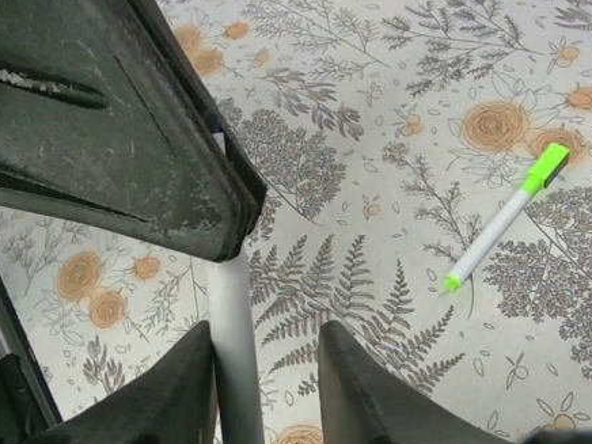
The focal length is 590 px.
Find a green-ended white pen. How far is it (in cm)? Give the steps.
Location: (550, 163)
Edges: (445, 288), (564, 146)
Size in pixels = sqrt((564 - 445)^2 + (288 - 146)^2) = 185 px
Real size: about 10.8 cm
Distance from the camera = focal length * real size / size in pixels = 590 * 10.8 / 185 = 34.4 cm
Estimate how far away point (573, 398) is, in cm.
29.0
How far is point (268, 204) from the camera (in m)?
0.40
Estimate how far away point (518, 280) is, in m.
0.33
